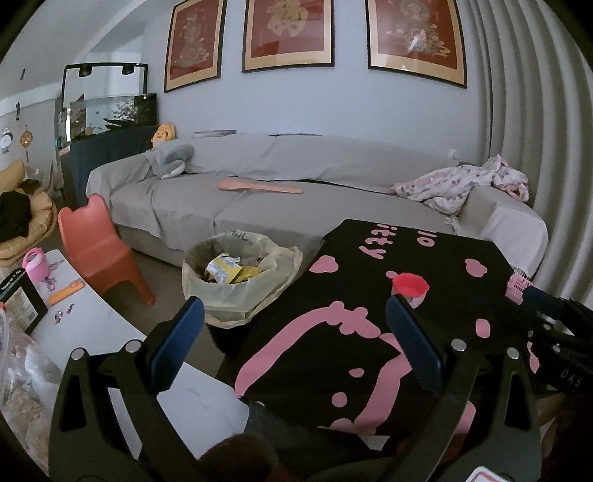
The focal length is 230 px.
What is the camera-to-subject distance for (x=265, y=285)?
409 millimetres

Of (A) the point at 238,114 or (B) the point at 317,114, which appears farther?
(A) the point at 238,114

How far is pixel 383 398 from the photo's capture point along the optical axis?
205 mm

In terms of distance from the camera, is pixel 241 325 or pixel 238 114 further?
pixel 238 114

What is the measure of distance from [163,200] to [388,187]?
1.220 meters

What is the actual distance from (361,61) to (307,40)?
15.99 inches

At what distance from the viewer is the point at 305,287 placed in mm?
427

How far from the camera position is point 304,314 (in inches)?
14.16

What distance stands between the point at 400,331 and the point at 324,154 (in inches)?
50.51

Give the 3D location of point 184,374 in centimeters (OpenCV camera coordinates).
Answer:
(-19.1, 24.1, 31.0)

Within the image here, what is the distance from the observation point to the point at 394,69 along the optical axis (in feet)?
3.490

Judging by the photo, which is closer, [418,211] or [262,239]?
[262,239]

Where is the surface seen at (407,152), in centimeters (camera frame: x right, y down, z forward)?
(63.3, -46.7, 110.3)

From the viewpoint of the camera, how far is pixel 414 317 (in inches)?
3.29

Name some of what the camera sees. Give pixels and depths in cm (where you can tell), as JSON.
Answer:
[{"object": "grey sofa", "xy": [297, 193], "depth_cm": 106.9}, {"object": "black table", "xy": [371, 371], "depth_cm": 24.1}, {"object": "blanket", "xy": [463, 185], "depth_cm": 80.5}, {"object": "white low table", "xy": [93, 326]}, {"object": "pale bag", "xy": [241, 297], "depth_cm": 38.1}]

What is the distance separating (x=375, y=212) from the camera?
0.885 metres

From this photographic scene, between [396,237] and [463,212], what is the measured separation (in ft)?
1.883

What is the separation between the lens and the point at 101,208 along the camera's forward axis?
845 millimetres
